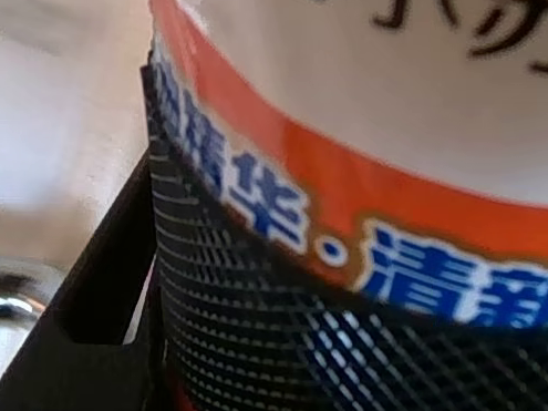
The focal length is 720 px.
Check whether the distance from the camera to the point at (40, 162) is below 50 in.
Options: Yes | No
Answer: Yes
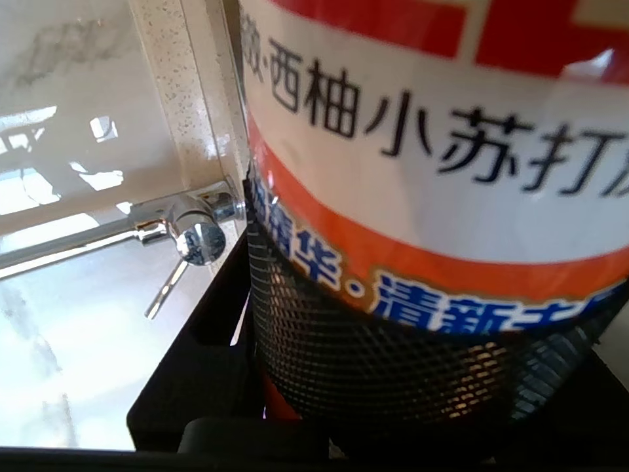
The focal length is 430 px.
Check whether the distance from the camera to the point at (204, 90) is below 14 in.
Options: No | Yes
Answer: No
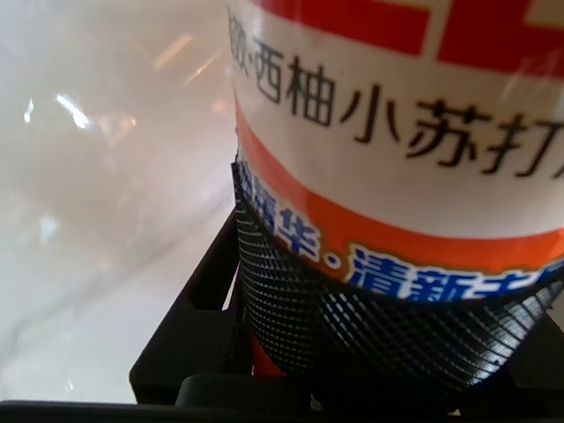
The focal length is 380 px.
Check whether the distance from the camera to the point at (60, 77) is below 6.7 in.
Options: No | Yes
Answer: No
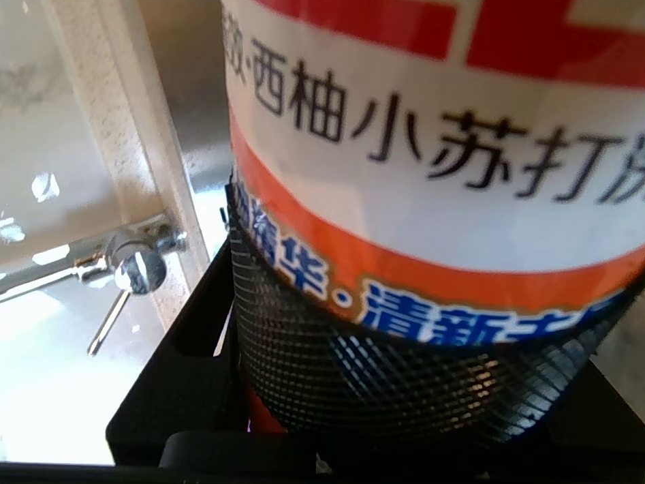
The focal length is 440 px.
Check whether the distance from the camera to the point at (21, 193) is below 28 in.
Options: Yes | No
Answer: Yes
